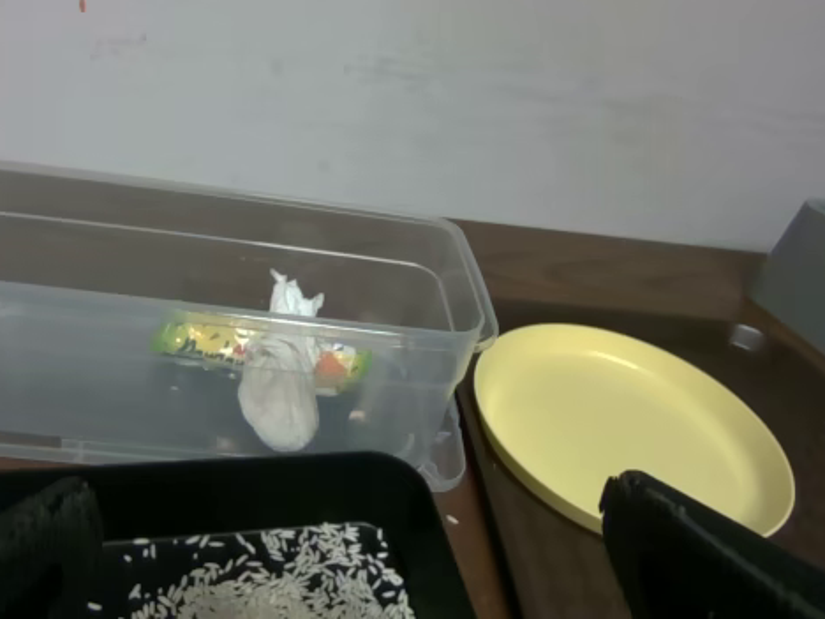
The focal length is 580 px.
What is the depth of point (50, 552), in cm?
8.0
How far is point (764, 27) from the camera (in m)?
0.539
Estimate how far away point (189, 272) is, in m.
0.383
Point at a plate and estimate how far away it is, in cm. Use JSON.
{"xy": [600, 406], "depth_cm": 37.8}
